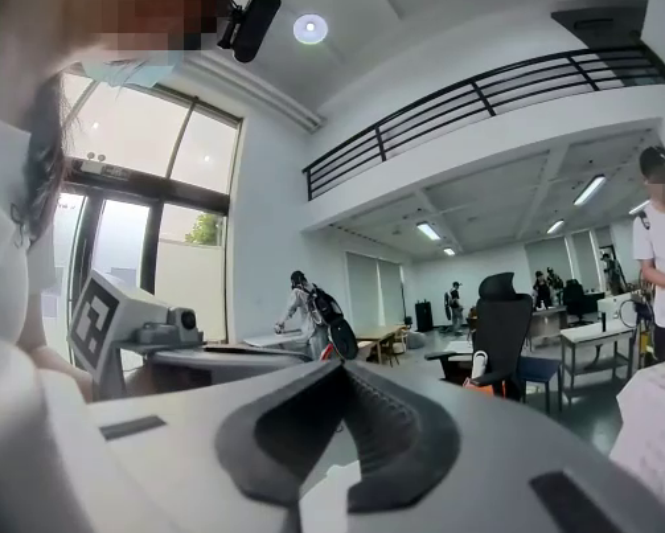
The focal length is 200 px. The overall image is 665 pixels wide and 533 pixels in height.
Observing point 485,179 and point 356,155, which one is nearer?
point 485,179

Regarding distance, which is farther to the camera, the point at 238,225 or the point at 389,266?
the point at 389,266

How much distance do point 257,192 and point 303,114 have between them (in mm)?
2051

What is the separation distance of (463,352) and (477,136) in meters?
2.187

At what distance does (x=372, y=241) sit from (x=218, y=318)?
379.3 cm

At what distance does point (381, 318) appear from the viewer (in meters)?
4.899

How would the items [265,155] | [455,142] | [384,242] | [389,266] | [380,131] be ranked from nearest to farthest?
[455,142] → [380,131] → [265,155] → [384,242] → [389,266]

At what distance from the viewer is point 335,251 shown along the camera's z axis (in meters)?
3.916

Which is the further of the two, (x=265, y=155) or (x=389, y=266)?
(x=389, y=266)

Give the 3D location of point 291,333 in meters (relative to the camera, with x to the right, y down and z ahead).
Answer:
(-0.537, 0.871, 2.505)

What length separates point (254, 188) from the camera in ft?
9.209

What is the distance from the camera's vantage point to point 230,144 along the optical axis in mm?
2893

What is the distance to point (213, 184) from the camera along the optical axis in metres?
2.624

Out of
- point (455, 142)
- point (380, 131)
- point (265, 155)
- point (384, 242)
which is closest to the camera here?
point (455, 142)

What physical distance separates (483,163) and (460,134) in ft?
1.327

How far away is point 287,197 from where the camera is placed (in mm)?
3246

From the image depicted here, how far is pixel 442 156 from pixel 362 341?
9.929 feet

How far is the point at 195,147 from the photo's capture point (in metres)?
2.433

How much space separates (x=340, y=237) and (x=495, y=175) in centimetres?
294.3

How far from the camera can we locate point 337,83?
2.926m

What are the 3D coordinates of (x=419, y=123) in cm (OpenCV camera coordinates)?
(112.0, -190.0, 216.5)

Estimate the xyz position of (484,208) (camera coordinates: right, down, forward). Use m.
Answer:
(2.710, -1.061, 2.943)

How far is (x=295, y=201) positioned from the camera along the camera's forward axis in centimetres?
335.5
